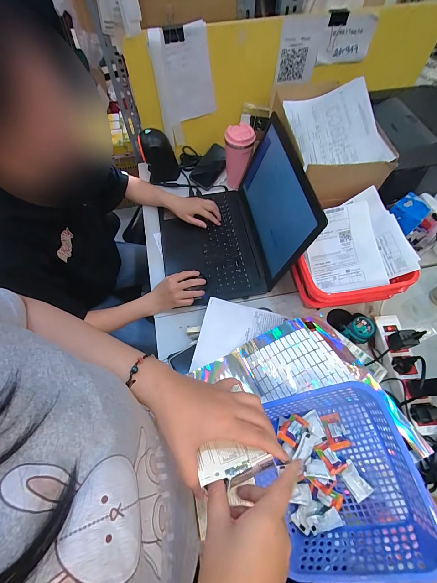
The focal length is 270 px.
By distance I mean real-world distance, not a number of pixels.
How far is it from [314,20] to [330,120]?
1.009 ft

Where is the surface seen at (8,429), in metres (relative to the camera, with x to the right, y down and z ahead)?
(-0.131, 0.086, 0.171)

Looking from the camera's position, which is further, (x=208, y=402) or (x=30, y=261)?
(x=30, y=261)

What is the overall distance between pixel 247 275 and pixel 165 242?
0.28 m

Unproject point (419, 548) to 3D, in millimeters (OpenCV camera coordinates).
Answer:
(255, 326, 347)

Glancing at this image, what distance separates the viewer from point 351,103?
28.05 inches

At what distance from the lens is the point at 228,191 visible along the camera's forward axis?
2.891 feet

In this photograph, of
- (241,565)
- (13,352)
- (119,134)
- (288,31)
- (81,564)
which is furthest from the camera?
(119,134)

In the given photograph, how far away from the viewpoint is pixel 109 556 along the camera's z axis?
17.0 centimetres

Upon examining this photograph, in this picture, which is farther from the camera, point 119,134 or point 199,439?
point 119,134

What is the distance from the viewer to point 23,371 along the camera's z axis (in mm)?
196

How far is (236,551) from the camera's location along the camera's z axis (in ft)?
0.75

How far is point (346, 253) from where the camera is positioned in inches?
25.27

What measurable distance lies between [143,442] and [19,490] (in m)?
0.10

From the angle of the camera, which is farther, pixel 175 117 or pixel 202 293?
pixel 175 117

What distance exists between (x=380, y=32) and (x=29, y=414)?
1277 millimetres

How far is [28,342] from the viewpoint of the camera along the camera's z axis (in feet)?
0.68

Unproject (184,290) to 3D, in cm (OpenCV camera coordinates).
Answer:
(-8.3, -0.3, 65.5)

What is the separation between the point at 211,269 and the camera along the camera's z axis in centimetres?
73.1

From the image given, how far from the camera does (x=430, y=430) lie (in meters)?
0.53

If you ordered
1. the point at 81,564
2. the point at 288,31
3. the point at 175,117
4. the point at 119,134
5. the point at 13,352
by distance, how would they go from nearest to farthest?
the point at 81,564 < the point at 13,352 < the point at 288,31 < the point at 175,117 < the point at 119,134

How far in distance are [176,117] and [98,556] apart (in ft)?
3.83

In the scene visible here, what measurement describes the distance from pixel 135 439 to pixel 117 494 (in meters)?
0.05
